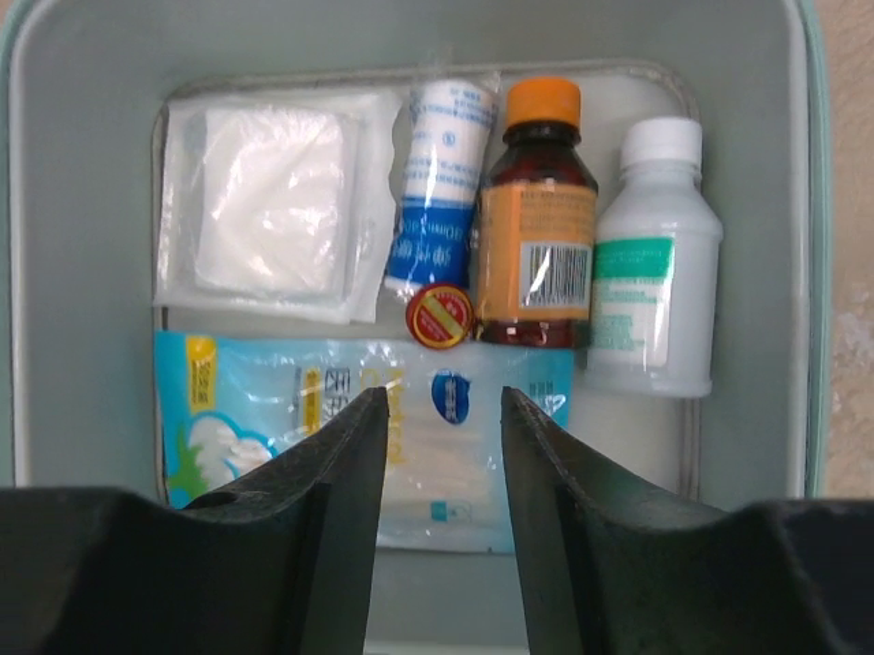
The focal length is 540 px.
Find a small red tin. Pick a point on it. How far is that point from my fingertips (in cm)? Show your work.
Where the fingertips would meet: at (442, 400), depth ≈ 14.9 cm
Small red tin: at (439, 317), depth ≈ 20.3 cm
Ahead = object depth - fingertip depth = 20.3 - 14.9 = 5.4 cm
Right of the fingertips ≈ -0.2 cm
Down from the fingertips ≈ -2.5 cm
Straight-line distance = sqrt(ahead^2 + right^2 + down^2) = sqrt(5.4^2 + (-0.2)^2 + (-2.5)^2) = 6.0 cm
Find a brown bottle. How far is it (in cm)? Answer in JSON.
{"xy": [540, 225], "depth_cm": 18.8}
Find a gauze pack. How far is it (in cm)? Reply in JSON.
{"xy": [266, 198], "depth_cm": 22.2}
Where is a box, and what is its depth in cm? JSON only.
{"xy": [82, 83], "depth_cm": 18.5}
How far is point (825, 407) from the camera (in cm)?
15.2
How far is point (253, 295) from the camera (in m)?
0.223
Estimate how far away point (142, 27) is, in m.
0.188
